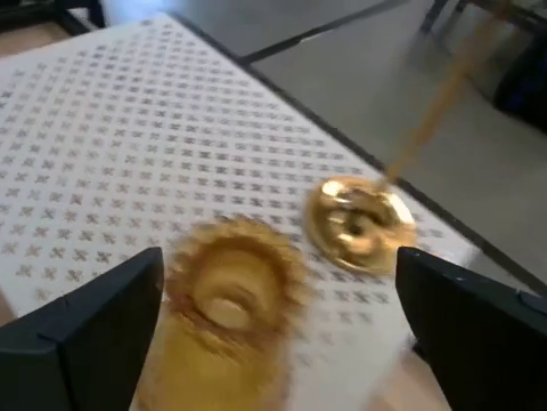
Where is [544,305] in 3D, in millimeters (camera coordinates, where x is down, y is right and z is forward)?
(19, 53, 74)

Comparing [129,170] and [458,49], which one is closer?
[129,170]

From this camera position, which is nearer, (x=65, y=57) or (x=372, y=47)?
(x=65, y=57)

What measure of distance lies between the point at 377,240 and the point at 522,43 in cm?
328.9

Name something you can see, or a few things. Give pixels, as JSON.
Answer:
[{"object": "amber glass candle stick holder", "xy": [234, 287]}]

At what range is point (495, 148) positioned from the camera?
1969 mm

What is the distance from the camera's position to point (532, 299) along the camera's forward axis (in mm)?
77

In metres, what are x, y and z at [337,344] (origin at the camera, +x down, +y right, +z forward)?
(0.068, 0.031, 0.184)

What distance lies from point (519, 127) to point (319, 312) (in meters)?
2.415

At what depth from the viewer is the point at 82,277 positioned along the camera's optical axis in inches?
7.02

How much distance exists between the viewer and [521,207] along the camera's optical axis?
5.699ft

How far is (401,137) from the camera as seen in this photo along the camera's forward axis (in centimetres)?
189.1

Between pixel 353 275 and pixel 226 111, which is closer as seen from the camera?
pixel 353 275

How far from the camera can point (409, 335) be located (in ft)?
0.636

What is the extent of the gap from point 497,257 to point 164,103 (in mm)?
1626

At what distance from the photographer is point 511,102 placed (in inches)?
84.58

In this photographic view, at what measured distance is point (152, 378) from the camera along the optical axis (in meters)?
0.156

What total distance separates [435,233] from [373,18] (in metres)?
2.833
